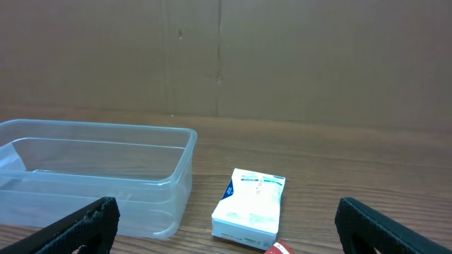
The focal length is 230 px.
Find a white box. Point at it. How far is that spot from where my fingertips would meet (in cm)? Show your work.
Where the fingertips would meet: at (223, 210), depth ≈ 9.5 cm
White box: at (245, 215), depth ≈ 28.1 cm
Forward = object depth - fingertip depth = 28.1 - 9.5 = 18.6 cm
Right of the fingertips ≈ 2.7 cm
Down from the fingertips ≈ 7.5 cm
Distance = √(forward² + right² + down²) = √(18.6² + 2.7² + 7.5²) = 20.2 cm
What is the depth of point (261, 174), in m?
0.353
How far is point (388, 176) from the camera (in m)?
0.414
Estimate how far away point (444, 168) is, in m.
0.439
